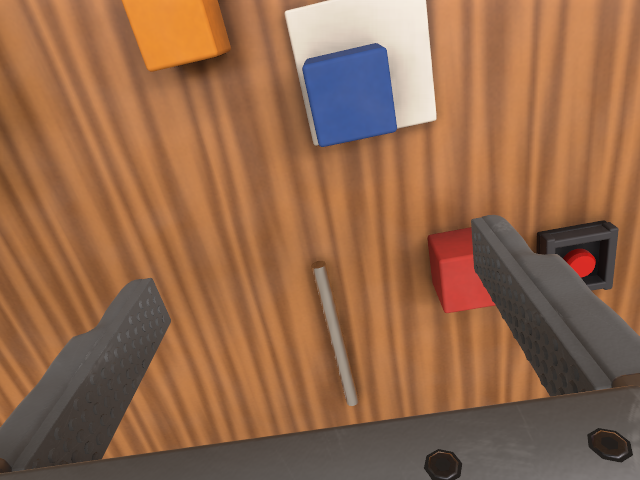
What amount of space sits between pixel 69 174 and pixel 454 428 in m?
0.40

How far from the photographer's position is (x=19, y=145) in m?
0.37

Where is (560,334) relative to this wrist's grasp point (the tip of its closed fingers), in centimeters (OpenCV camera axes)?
(5.3, 0.8, -6.3)

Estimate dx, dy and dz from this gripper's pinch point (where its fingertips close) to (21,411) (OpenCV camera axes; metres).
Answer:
(-0.068, 0.029, -0.050)

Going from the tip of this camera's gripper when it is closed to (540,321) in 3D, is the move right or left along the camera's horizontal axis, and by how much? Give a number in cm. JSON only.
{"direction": "right", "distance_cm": 5.2}

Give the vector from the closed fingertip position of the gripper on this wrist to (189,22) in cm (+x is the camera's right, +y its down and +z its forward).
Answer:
(-8.0, -15.0, 12.4)

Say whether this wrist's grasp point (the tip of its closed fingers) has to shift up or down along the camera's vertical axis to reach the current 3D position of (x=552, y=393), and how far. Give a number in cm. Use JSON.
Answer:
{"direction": "down", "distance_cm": 2.3}

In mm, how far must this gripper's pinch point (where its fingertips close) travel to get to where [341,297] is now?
284

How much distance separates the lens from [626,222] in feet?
1.29

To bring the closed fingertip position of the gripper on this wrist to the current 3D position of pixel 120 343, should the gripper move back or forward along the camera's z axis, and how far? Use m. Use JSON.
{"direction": "back", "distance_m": 0.025}

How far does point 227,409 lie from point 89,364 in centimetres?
42.6

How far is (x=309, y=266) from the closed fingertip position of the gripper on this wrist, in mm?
264

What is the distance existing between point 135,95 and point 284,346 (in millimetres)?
277

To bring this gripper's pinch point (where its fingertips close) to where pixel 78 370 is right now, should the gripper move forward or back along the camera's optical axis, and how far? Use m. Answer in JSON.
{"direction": "back", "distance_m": 0.039}

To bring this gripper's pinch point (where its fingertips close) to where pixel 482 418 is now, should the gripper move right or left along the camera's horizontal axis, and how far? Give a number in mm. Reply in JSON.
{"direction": "right", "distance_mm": 26}

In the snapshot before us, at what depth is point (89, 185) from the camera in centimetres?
38.2

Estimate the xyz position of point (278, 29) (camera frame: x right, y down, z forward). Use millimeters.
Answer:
(-31, -156, 325)

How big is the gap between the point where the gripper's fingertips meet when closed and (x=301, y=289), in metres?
0.28

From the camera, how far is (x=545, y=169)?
14.62 inches

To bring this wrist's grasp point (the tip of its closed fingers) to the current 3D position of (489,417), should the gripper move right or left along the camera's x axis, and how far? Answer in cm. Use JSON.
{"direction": "right", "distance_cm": 2.7}
